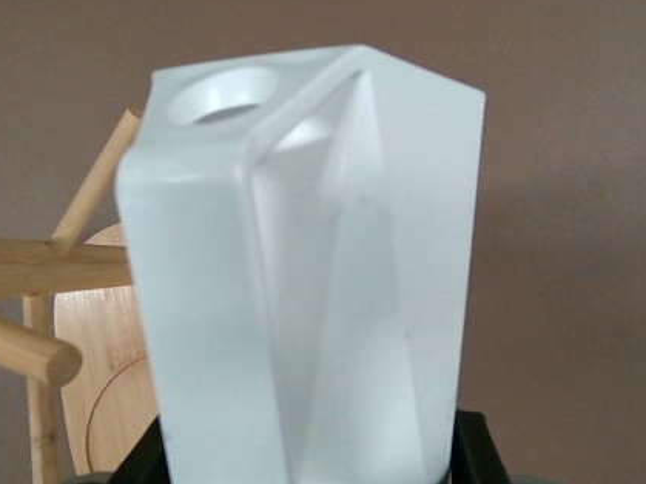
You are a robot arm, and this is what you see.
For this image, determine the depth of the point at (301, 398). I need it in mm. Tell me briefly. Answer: Estimated at 107 mm.
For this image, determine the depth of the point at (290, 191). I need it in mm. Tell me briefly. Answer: Estimated at 98 mm.
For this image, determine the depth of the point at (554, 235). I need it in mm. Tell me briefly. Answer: Estimated at 400 mm.
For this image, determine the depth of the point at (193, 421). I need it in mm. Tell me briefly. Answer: Estimated at 104 mm.
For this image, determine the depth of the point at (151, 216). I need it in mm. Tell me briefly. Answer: Estimated at 92 mm.
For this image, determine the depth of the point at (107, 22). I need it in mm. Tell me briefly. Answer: Estimated at 421 mm.
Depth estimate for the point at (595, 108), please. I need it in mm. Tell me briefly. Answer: Depth: 401 mm.
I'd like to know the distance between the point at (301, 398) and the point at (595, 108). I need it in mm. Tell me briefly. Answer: 371 mm or so.
